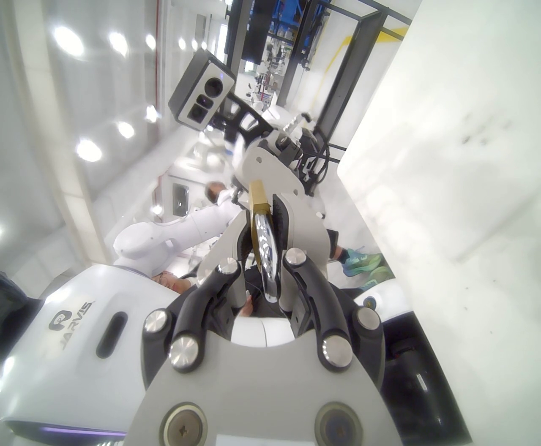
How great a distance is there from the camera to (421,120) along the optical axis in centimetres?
31.8

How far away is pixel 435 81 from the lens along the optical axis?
0.984 ft

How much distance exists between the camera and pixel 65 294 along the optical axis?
0.325 m

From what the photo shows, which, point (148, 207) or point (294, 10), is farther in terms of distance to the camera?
point (148, 207)

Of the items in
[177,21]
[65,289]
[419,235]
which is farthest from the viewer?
[177,21]

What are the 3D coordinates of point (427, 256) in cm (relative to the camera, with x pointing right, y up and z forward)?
(21.9, -5.6, 26.3)

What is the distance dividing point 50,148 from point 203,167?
2911 mm

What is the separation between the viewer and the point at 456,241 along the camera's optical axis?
229 millimetres

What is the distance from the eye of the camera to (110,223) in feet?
12.377

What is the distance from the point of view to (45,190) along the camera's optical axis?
275.1cm

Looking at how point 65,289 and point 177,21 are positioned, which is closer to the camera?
point 65,289

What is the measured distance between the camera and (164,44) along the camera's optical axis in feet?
12.629

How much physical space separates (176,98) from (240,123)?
0.267 ft

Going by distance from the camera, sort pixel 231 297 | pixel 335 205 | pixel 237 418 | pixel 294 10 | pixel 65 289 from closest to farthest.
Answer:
pixel 237 418, pixel 231 297, pixel 65 289, pixel 335 205, pixel 294 10

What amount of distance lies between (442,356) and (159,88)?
17.915 feet

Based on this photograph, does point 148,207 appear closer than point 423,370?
No

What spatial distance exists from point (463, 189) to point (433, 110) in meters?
0.148

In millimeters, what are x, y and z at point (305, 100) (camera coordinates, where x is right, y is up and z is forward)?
(762, 2144, 3752)

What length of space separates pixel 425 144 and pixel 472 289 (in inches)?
8.44

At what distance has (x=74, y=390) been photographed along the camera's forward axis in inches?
9.45

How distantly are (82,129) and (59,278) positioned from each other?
8.221ft

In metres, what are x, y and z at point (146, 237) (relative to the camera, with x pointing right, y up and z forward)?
(-0.290, -0.056, 0.495)

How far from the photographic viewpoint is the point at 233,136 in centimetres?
26.5
